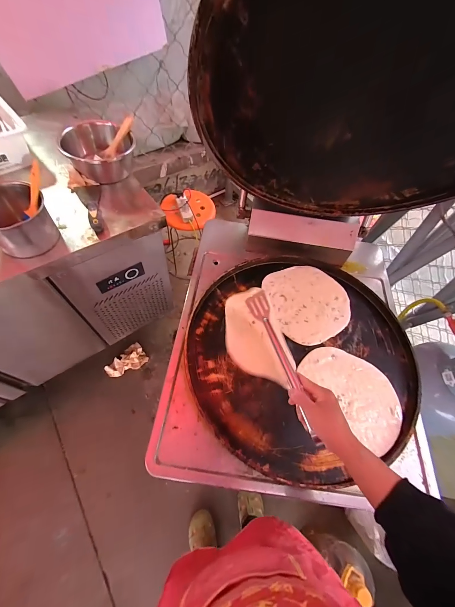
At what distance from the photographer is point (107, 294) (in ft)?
2.916

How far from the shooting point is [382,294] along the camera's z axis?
0.828 meters

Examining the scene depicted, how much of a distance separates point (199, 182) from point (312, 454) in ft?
5.752

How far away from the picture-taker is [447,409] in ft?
2.880

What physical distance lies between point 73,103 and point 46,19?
0.227 meters

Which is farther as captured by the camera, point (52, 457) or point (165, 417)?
point (52, 457)

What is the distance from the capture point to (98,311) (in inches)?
36.62

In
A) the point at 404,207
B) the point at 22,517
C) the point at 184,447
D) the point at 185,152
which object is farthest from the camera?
the point at 185,152

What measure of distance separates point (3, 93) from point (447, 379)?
1.848 meters

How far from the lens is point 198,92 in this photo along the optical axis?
42.2cm

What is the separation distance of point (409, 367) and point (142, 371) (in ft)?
3.650

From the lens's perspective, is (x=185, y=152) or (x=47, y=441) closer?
(x=47, y=441)

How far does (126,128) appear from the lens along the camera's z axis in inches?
30.66

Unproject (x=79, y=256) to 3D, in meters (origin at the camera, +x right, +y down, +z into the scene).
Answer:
(-0.399, -0.127, 0.686)

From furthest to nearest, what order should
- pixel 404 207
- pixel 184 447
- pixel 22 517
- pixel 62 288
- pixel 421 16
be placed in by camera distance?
1. pixel 22 517
2. pixel 62 288
3. pixel 404 207
4. pixel 184 447
5. pixel 421 16

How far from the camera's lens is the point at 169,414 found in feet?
1.940

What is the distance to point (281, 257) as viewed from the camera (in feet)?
2.634

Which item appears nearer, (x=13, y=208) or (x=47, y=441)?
(x=13, y=208)

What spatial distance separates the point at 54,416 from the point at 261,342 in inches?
44.75

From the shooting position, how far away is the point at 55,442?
1.117m

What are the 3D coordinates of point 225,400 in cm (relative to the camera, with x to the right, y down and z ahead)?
(-0.5, 22.1, 57.8)

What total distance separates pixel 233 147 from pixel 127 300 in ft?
2.202

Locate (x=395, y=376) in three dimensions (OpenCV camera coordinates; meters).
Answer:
(0.422, 0.182, 0.637)
